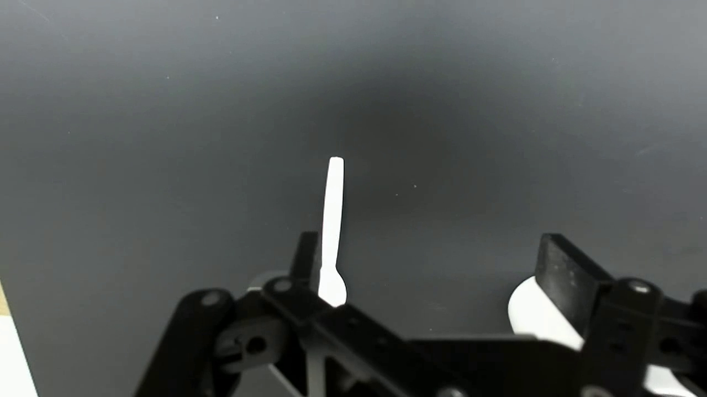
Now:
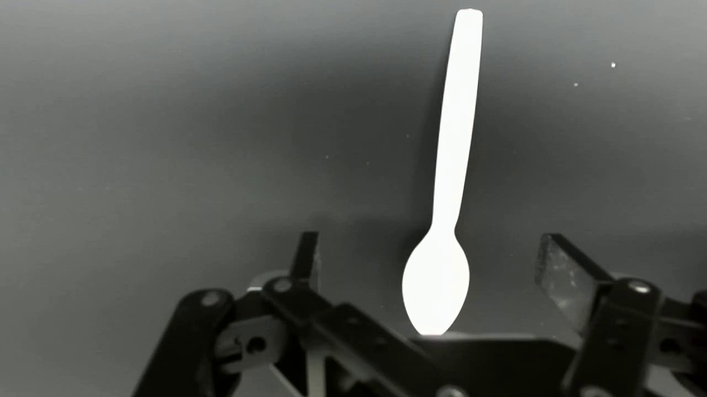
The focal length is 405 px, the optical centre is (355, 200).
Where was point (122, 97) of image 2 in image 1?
[157, 187]
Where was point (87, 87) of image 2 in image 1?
[139, 181]
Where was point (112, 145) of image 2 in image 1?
[150, 210]
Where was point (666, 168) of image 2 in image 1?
[456, 237]
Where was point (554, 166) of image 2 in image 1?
[394, 233]
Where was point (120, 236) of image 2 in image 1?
[150, 259]
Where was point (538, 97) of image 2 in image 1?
[380, 197]
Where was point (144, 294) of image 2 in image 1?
[162, 293]
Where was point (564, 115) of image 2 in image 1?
[396, 207]
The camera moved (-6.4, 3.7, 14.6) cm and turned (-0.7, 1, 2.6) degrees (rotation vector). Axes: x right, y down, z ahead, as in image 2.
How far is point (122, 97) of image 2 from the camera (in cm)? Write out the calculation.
In image 1: (157, 187)
Lens distortion: small
With the camera's turn undone = (157, 187) rotated by (0.7, -1, -2.6) degrees = (148, 191)
Shift in y = 191 − 97 = 94 px
Pixels from centre = 191 − 200 = -9 px
Depth = (focal length × move down − pixels from centre × move ahead) ÷ shift = (405 × 3.7 − (-9) × 14.6) ÷ 94 = (1498.5 − (-131.4)) ÷ 94 = 1629.9 ÷ 94 = 17.3 cm
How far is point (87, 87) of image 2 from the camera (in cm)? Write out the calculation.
In image 1: (139, 181)
Lens distortion: small
With the camera's turn undone = (139, 181) rotated by (0.7, -1, -2.6) degrees = (129, 186)
Shift in y = 186 − 87 = 99 px
Pixels from centre = 186 − 200 = -14 px
Depth = (focal length × move down − pixels from centre × move ahead) ÷ shift = (405 × 3.7 − (-14) × 14.6) ÷ 99 = (1498.5 − (-204.4)) ÷ 99 = 1702.9 ÷ 99 = 17.2 cm
